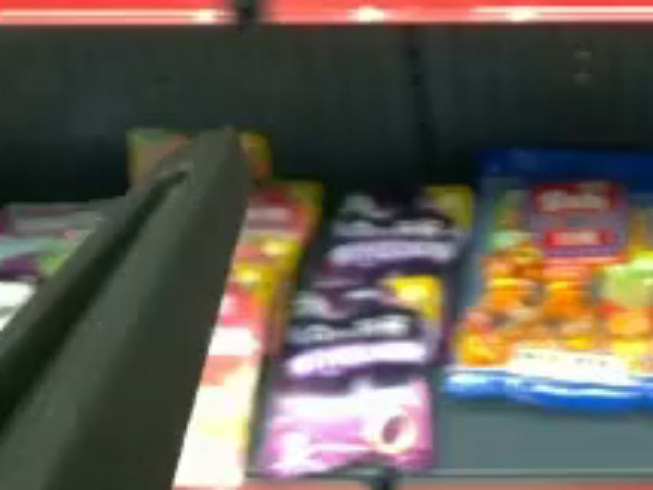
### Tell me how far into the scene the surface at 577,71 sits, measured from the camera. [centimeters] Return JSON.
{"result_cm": 76.1}

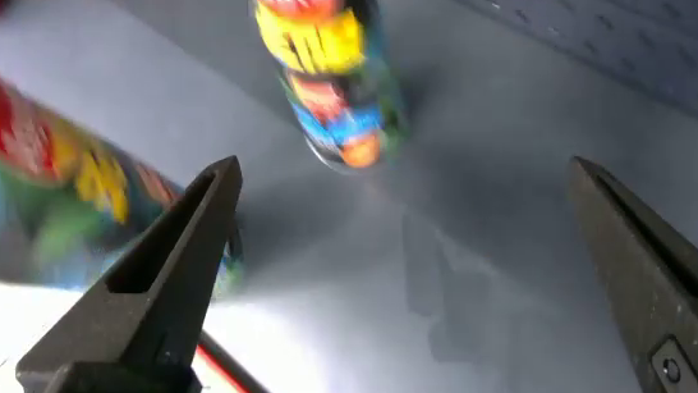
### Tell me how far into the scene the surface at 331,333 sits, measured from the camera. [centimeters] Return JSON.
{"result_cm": 24.2}

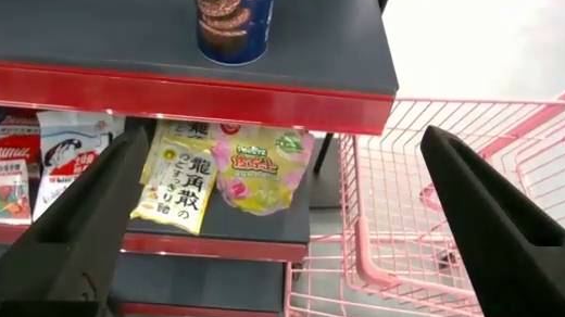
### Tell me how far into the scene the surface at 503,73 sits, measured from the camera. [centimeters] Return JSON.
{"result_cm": 188.7}

